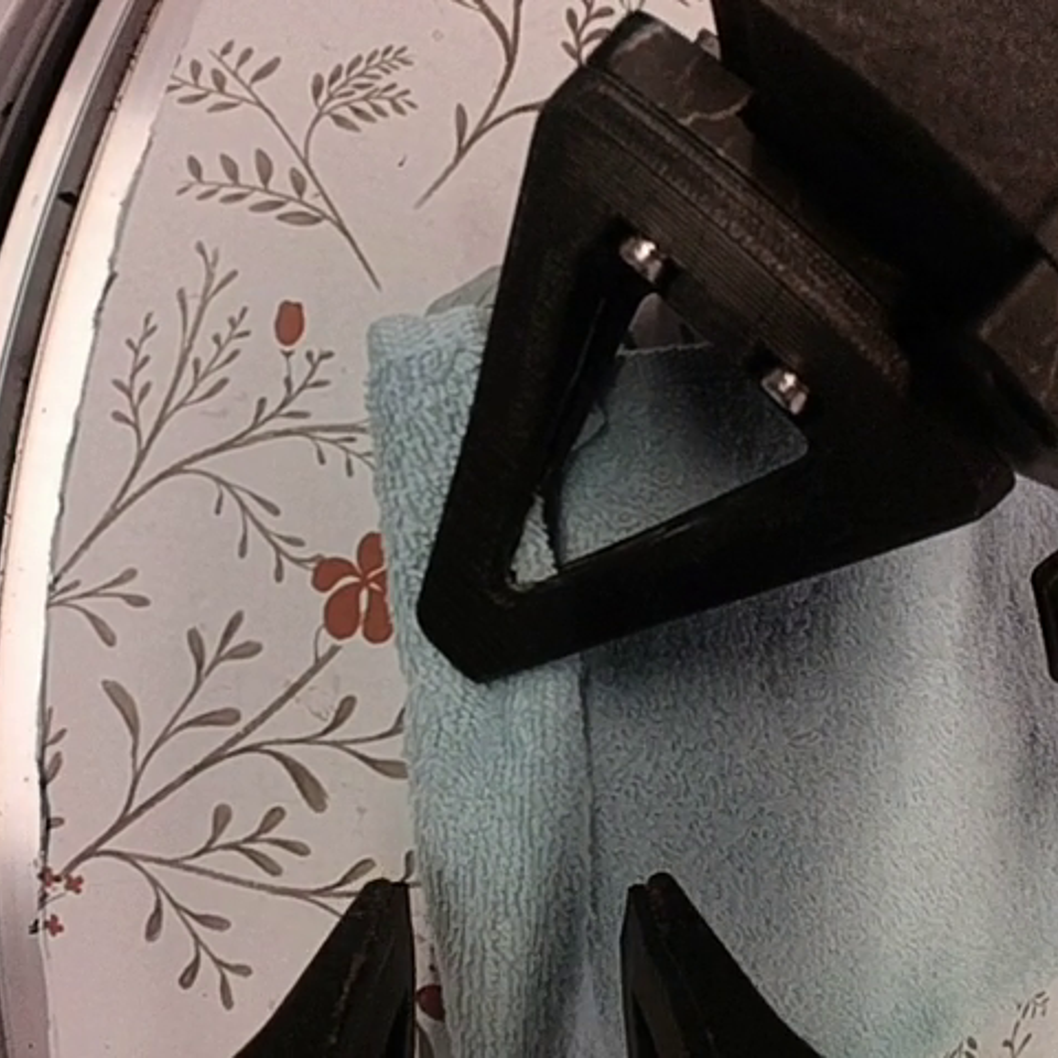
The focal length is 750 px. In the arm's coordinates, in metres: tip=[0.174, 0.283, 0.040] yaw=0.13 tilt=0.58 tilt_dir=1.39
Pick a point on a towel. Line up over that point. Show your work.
Towel: pixel (836, 750)
Going straight down, the gripper lands at: (495, 863)
Offset right in the image ≈ 0.068 m
Offset up in the image ≈ 0.011 m
Image right, in the arm's axes = (cos(yaw), sin(yaw)) = (cos(0.13), sin(0.13)) = (0.992, 0.130)
Image up, in the arm's axes = (-sin(yaw), cos(yaw)) = (-0.130, 0.992)
Move = offset right × image right + offset up × image up = 0.068 × (0.992, 0.130) + 0.011 × (-0.130, 0.992) = (0.066, 0.020) m
Goal = tip + move = (0.174, 0.283) + (0.066, 0.020) = (0.240, 0.303) m
Distance to move = √(0.066² + 0.020²) = 0.069 m
Lined up to begin with (within 0.02 m)? 0.069 ≥ 0.02, so no
